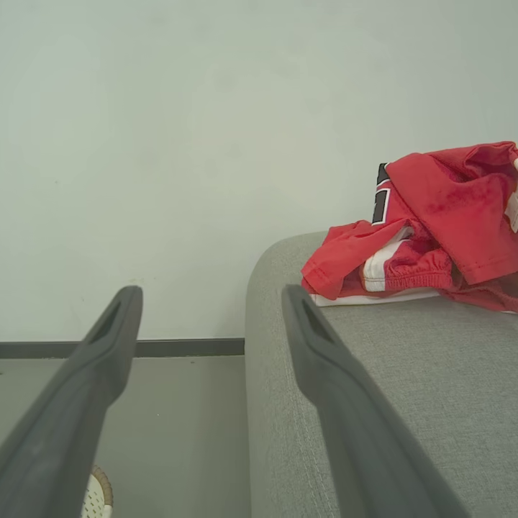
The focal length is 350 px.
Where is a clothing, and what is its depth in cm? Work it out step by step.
Pixel: (462, 229)
Endpoints: (464, 303), (475, 145)
Apparent size = √((475 − 464)² + (303 − 145)²) = 158 px
Actual size ≈ 15.6 cm
Distance from the camera = focal length × actual size / apparent size = 350 × 15.6 / 158 = 34.6 cm
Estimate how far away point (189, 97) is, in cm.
55.5
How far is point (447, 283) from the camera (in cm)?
33.8
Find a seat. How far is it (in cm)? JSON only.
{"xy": [484, 388], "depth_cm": 28.2}
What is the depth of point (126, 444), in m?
0.65
